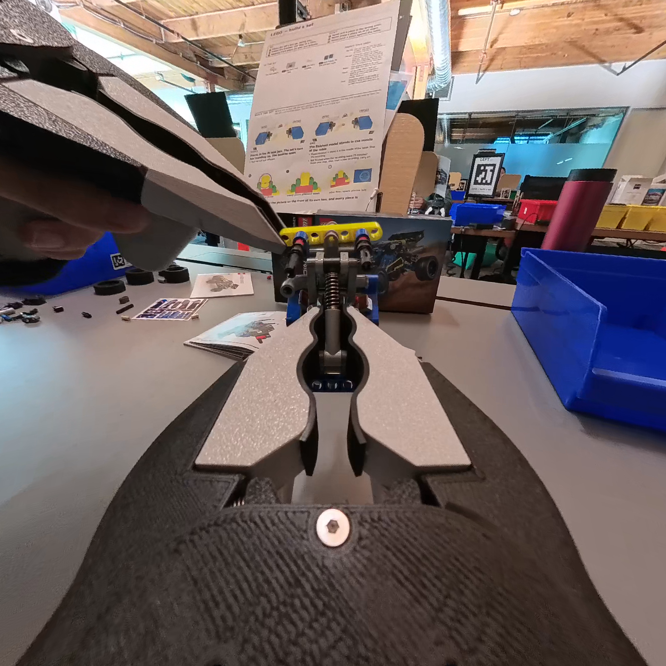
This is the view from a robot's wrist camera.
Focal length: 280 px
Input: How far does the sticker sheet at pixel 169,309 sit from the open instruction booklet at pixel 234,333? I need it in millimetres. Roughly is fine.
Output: 159 millimetres
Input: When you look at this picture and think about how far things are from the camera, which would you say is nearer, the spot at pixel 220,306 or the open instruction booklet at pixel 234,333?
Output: the open instruction booklet at pixel 234,333
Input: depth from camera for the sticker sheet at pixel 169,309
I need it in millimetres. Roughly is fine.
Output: 430 millimetres
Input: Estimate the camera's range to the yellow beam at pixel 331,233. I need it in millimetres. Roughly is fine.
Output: 142 millimetres
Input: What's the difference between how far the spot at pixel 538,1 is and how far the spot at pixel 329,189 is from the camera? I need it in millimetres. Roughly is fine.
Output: 3112 millimetres
